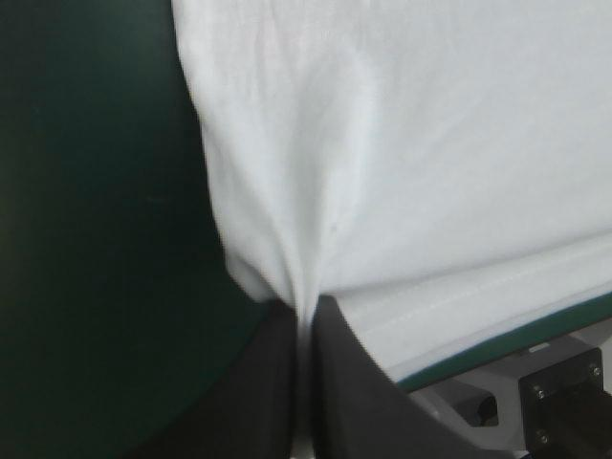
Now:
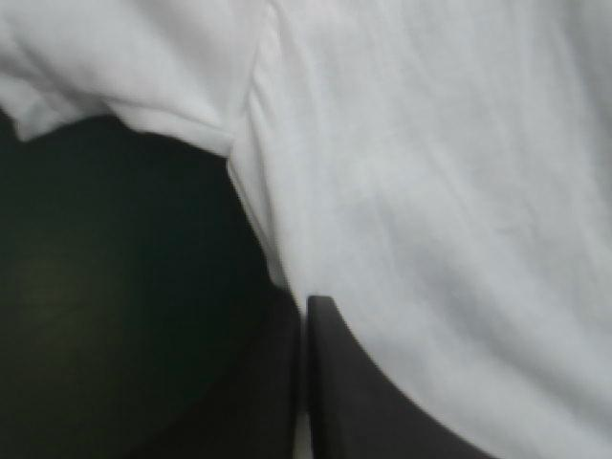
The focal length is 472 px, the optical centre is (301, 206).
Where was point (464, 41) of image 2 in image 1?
out of view
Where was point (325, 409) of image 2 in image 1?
on the gripper
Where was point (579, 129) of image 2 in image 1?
out of view
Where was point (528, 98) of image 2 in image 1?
out of view
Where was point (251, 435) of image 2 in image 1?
on the gripper
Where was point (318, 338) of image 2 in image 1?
on the gripper
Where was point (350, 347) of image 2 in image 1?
on the gripper
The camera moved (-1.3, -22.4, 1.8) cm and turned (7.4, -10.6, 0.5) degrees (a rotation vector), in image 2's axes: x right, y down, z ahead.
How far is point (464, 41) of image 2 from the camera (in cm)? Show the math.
Same point in image 1: out of view, so can't triangulate
Estimated depth ≈ 14.3 cm
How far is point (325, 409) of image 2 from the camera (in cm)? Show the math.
Same point in image 1: it moves with the camera, so can't triangulate
Estimated depth ≈ 7.2 cm
